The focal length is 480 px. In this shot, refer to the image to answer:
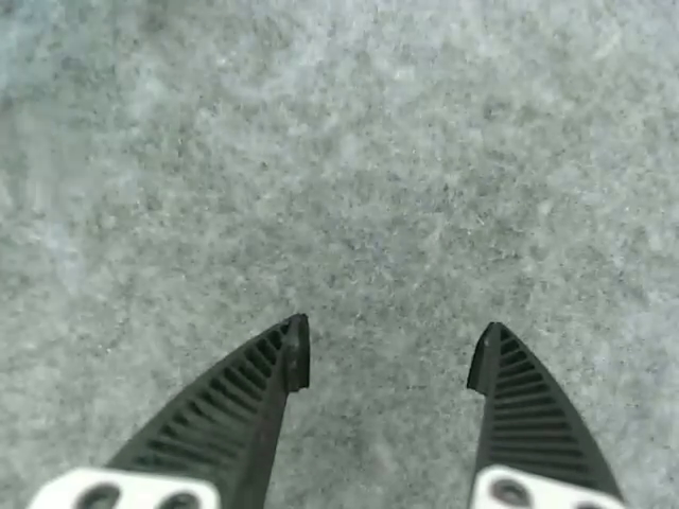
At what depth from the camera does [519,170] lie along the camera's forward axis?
14.9 centimetres

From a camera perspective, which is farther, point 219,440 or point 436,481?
point 436,481

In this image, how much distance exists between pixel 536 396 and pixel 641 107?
0.115m

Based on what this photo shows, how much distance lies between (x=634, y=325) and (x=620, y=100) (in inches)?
2.90

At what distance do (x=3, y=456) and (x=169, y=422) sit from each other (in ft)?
0.211

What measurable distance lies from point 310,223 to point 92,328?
0.207 feet

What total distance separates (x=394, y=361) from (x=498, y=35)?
0.106 meters

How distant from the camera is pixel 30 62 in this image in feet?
0.412

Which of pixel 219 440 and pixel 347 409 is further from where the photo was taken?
pixel 347 409

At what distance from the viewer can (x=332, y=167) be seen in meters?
0.139

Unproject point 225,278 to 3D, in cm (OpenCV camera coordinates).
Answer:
(-3.4, 0.6, 13.1)

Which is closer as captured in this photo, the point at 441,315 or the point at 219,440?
the point at 219,440

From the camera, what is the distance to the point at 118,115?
0.129 metres

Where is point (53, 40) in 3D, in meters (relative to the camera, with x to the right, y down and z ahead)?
(-0.079, -0.057, 0.127)

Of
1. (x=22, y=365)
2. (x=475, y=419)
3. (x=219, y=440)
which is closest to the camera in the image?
(x=219, y=440)

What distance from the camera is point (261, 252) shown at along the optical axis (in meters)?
0.133

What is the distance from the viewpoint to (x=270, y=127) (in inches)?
5.35

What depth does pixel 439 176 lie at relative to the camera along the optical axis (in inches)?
5.69

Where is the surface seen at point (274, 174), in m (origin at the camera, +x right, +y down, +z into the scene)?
(-0.021, -0.023, 0.135)

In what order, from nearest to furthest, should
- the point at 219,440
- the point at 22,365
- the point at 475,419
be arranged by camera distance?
the point at 219,440 → the point at 22,365 → the point at 475,419

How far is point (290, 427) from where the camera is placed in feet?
0.431

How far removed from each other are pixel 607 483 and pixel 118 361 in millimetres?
112

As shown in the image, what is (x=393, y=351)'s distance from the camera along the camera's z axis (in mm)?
139
